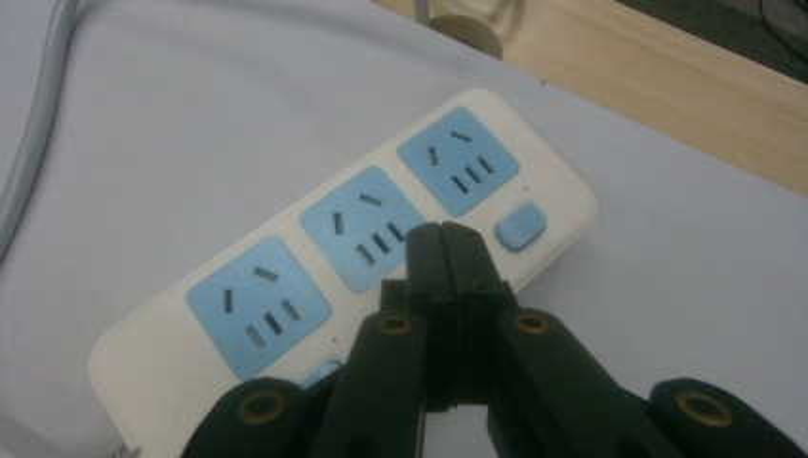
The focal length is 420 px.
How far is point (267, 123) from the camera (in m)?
0.182
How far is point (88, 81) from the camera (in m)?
0.182
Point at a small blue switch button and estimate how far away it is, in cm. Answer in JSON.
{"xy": [521, 228], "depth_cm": 14.2}
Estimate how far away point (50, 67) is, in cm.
17.9
